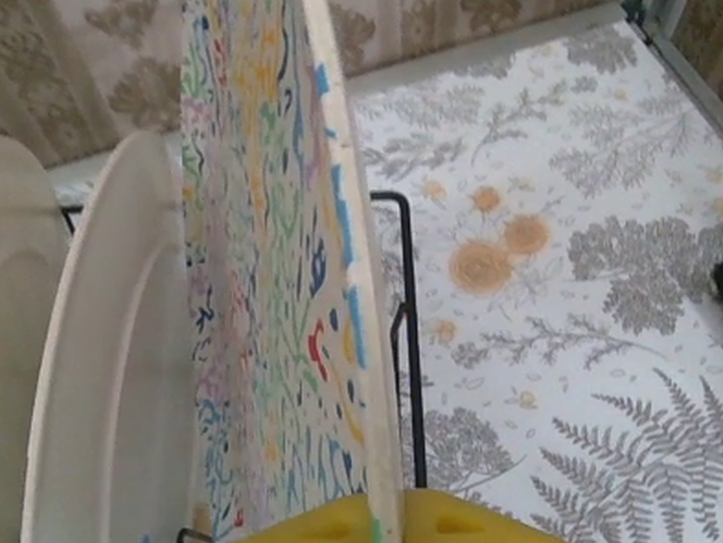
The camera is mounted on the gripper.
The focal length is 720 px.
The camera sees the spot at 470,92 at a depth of 55.4 centimetres.
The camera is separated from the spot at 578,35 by 58.0 centimetres.
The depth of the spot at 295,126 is 11.4 centimetres.
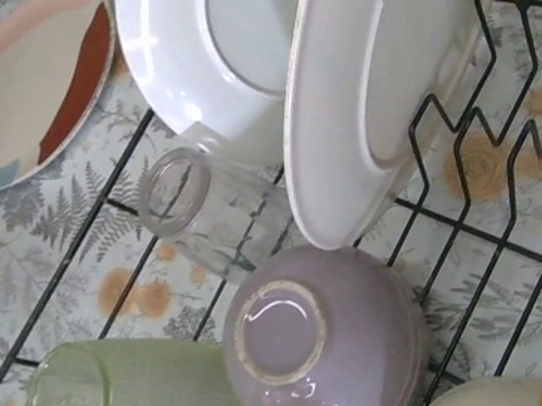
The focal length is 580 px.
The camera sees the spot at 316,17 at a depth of 17.3 centimetres.
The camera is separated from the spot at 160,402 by 29.3 centimetres.
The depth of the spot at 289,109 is 18.4 centimetres.
